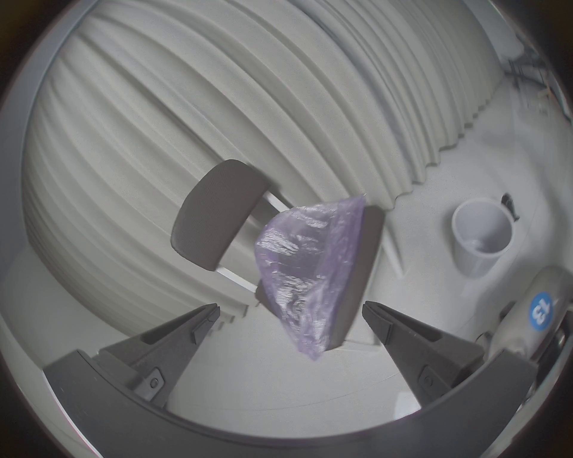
Query: Which of these is closer to the viewer: the spot at pixel <223, 175> or the spot at pixel <257, 155>?
Result: spot at pixel <223, 175>
Query: How distant is the spot at pixel <348, 272> from the spot at pixel <351, 295>? Use centimeters.
Result: 5.0
Query: Out of the spot at pixel <295, 143> and the spot at pixel <349, 158>, which one is the farther away?
Result: spot at pixel <349, 158>
Query: Estimate the distance between the camera and the spot at pixel <351, 295>. Use centimeters.
Result: 28.6
Query: Camera-to-spot at pixel <406, 223> range? Use centimeters.
Result: 70.9
Query: Please tell me the depth of the spot at pixel <348, 272> as seen from the camera. Use centimeters.
Result: 31.5
Query: how far is it the spot at pixel <406, 223> to the spot at pixel <257, 155>
Use centimeters.
Result: 82.5
